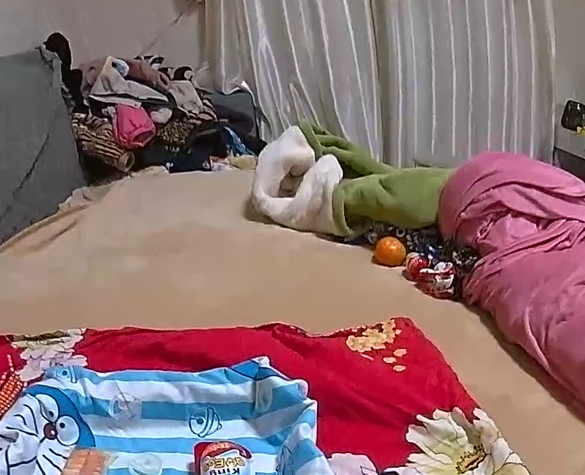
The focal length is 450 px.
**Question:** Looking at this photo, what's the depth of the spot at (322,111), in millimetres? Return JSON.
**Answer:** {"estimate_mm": 2534}

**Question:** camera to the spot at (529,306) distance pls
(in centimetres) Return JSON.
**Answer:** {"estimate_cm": 61}

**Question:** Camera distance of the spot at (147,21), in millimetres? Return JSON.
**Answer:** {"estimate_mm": 2401}

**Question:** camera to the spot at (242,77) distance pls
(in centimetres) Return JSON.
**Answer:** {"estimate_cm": 251}

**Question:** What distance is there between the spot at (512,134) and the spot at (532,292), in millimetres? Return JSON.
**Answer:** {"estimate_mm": 2476}

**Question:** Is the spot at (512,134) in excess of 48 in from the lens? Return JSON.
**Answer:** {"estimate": true}

